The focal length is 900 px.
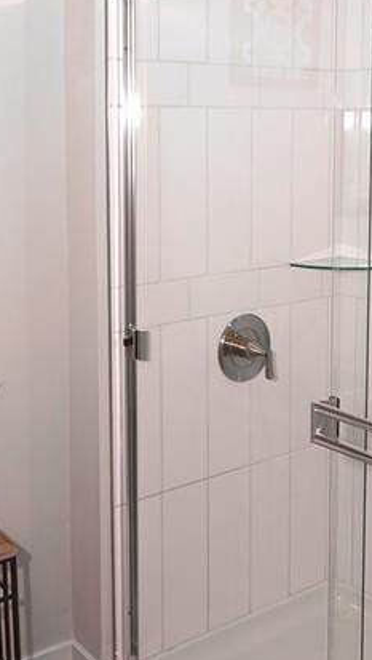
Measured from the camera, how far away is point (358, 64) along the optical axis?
1.50 metres

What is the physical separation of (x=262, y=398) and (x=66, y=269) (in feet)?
1.85

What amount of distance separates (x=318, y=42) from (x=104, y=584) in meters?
1.30

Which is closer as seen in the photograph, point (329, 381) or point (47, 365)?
point (329, 381)

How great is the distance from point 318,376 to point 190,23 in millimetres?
769

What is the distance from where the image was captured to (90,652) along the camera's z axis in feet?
7.19

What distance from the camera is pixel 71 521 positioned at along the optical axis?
221cm

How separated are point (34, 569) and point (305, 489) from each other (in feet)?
2.47

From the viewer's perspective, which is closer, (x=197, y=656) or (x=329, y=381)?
(x=329, y=381)

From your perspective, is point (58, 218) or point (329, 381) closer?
point (329, 381)

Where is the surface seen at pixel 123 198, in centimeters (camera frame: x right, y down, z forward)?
(-14, -29, 197)

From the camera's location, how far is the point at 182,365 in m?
1.97

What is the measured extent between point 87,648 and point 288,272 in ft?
3.47

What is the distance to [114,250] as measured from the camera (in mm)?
1990

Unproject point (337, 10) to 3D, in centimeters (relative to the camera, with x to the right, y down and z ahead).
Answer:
(27, -55, 151)

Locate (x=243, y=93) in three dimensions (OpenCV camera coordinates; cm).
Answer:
(12, -47, 175)

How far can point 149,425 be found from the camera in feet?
6.71

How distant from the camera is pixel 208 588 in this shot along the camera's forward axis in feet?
6.63

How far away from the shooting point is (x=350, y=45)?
1502mm

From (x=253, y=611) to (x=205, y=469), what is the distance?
1.00 feet

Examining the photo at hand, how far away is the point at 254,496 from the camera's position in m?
1.90
